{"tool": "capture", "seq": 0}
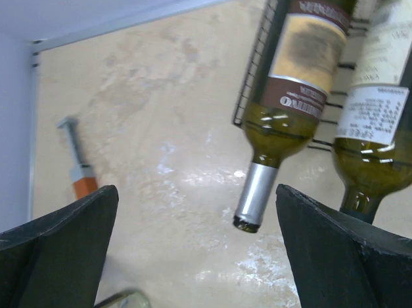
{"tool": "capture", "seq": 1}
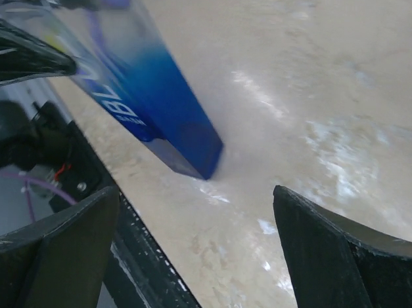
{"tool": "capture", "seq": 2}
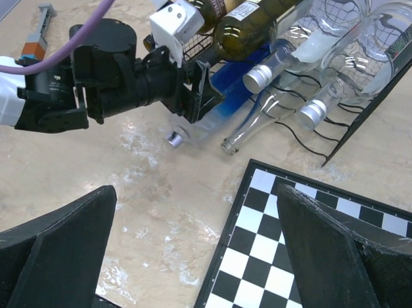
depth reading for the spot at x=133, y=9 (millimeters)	727
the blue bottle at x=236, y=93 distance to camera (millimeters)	539
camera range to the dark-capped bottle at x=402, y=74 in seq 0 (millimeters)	223
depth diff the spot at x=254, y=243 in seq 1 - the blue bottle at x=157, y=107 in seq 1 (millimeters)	124
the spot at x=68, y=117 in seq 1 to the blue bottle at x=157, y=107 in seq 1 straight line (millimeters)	343
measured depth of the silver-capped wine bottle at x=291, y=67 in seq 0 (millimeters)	254
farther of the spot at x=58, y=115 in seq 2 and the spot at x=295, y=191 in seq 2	spot at x=58, y=115 in seq 2
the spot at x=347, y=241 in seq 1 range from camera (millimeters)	81
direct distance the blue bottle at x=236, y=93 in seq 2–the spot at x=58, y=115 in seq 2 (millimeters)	321
